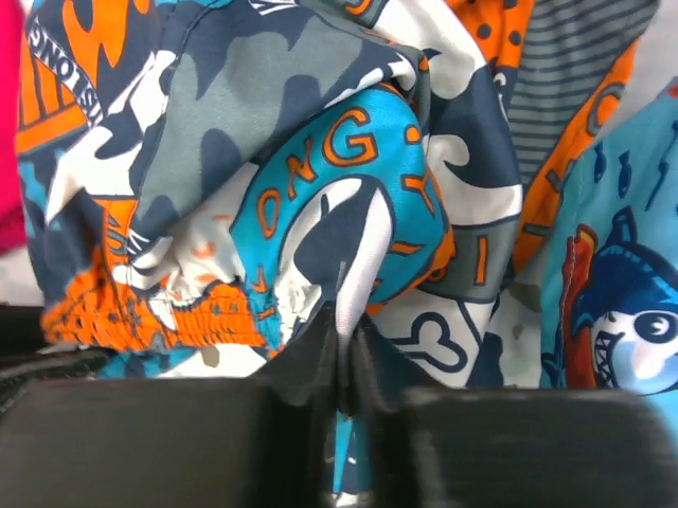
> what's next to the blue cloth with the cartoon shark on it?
a grey striped and orange piece of fabric is just to the left of it.
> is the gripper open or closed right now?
closed on some fabric
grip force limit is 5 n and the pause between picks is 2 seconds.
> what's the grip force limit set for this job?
5 n
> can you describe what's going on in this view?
a dark gripper is reaching down over a pile of crumpled fabric, pinching up a fold of it. the cloth is covered in bold prints in navy, teal, orange, grey and white. there's a bit of red or pink fabric at the left edge.
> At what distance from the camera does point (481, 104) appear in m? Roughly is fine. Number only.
0.15
